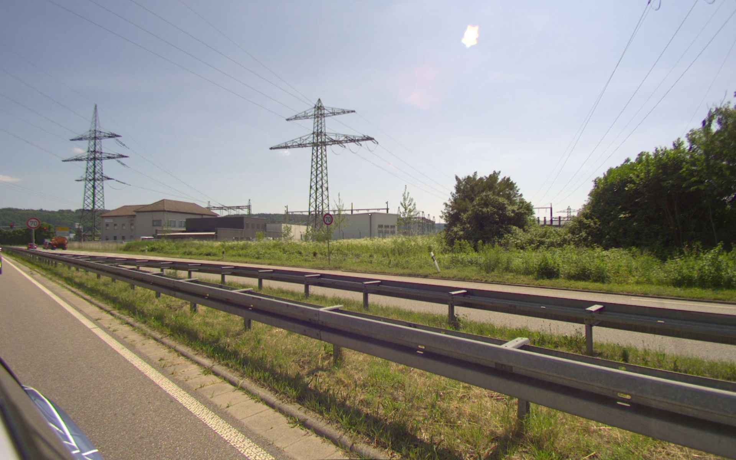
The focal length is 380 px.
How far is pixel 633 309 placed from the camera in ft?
29.3

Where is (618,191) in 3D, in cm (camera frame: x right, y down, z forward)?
(1443, -203, 2150)

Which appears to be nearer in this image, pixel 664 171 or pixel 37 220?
pixel 664 171

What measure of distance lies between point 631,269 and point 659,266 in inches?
42.2

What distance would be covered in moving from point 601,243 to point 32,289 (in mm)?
24580

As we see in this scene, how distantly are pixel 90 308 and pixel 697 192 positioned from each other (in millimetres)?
25298

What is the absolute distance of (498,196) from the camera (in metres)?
27.3

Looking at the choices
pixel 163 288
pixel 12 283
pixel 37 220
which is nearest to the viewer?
pixel 163 288

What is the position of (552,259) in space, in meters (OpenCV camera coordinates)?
(7.85, 1.22, 15.77)

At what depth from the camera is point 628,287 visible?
12733 mm

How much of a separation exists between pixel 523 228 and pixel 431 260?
29.5ft

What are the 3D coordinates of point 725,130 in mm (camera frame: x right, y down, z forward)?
(16208, -4280, 17062)

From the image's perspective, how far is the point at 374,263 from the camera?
2308cm

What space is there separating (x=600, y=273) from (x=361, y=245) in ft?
57.2

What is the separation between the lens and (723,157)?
18252 mm

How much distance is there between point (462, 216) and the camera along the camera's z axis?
1056 inches

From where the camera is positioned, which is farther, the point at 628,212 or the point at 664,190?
the point at 628,212

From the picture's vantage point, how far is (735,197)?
63.4 ft

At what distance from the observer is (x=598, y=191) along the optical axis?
22.2 meters

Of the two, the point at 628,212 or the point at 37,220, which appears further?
the point at 37,220

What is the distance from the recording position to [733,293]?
436 inches

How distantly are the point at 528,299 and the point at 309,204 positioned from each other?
52685 mm

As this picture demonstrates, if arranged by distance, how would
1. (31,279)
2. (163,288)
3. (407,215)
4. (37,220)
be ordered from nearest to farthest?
1. (163,288)
2. (31,279)
3. (37,220)
4. (407,215)
